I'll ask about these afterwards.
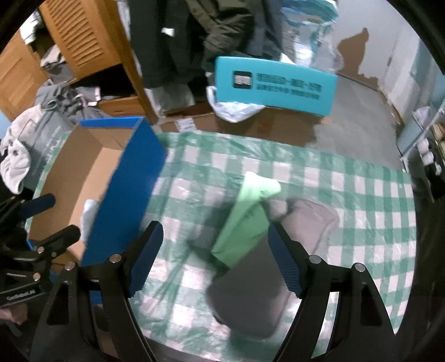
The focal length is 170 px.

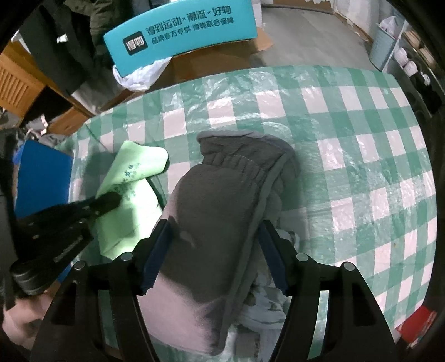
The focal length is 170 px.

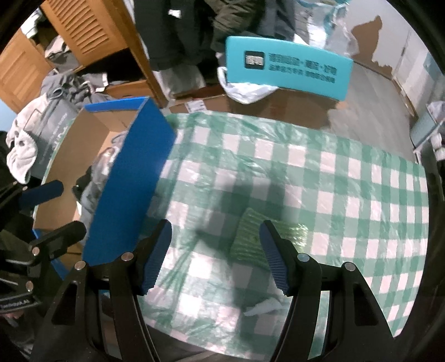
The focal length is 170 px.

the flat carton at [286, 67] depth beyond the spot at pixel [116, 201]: 141 mm
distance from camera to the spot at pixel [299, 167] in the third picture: 260 mm
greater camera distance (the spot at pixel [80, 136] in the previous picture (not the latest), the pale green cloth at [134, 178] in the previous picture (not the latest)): the spot at pixel [80, 136] in the previous picture (not the latest)
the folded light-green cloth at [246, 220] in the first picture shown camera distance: 256 mm
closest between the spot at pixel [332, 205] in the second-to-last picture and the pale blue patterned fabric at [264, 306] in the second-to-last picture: the pale blue patterned fabric at [264, 306] in the second-to-last picture
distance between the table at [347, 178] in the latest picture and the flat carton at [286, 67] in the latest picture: 305 mm
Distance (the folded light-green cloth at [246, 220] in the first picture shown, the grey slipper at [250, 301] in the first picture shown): 123 mm
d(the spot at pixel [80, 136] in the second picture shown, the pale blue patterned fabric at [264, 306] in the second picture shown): 352 mm
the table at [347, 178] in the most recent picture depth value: 235 mm
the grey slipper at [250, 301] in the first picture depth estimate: 164 mm
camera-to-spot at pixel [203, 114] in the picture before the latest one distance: 196 mm
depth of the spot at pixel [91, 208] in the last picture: 177 mm
